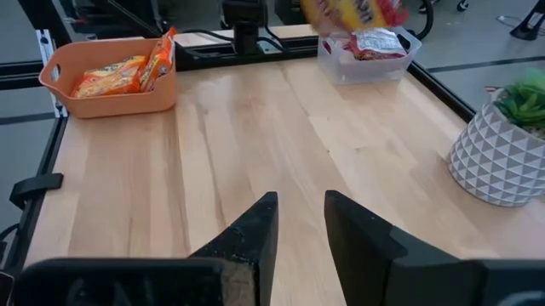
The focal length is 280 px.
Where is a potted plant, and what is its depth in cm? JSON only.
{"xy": [496, 155], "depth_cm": 35.9}
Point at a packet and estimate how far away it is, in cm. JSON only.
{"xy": [157, 67], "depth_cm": 43.6}
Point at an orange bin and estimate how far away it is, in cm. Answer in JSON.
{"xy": [80, 56], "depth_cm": 50.1}
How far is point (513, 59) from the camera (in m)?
2.560
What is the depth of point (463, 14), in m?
3.250
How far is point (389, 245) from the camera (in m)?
0.063
